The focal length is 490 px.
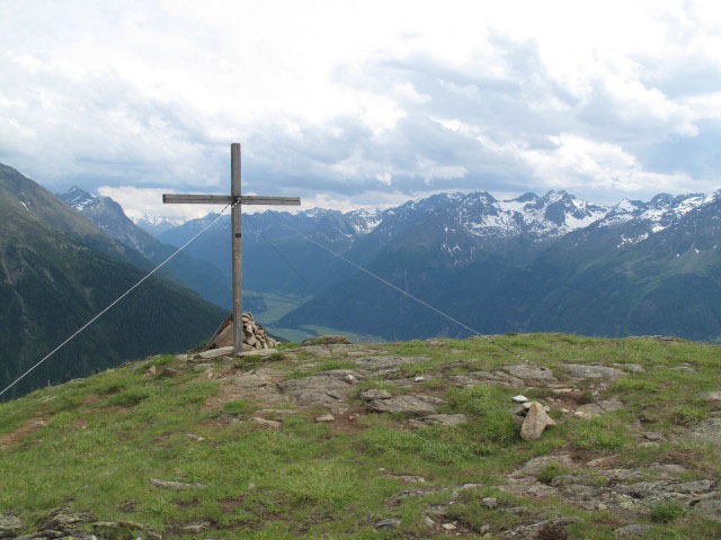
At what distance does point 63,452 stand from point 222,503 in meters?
8.10

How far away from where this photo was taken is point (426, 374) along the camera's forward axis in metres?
22.1

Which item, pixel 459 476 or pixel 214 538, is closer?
pixel 214 538

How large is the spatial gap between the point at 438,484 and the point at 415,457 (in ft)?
6.94

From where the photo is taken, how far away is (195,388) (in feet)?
73.4

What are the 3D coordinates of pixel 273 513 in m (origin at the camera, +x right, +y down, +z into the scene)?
(-2.08, 5.82, 11.79)

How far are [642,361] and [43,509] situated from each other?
78.4 feet

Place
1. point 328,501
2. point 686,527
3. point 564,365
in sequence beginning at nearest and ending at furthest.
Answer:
point 686,527 < point 328,501 < point 564,365

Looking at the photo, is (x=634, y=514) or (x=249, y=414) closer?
(x=634, y=514)

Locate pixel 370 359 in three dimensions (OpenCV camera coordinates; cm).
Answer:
(49, 463, 2552)

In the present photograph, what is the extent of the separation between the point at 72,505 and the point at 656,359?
24.2 metres

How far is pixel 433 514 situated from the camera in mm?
10859

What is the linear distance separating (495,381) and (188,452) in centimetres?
1230

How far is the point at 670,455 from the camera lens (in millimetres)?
13000

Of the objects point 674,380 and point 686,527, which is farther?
point 674,380

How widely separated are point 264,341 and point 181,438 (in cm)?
1488

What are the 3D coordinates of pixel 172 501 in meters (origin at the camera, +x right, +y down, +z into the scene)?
(-4.70, 5.80, 12.38)

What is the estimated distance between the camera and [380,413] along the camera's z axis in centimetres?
1859

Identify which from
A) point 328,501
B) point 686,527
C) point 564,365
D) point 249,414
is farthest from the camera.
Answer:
point 564,365

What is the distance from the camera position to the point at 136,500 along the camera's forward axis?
12305mm

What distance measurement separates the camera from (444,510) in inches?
436

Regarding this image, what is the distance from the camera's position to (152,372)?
2609cm

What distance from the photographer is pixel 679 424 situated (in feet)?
50.9
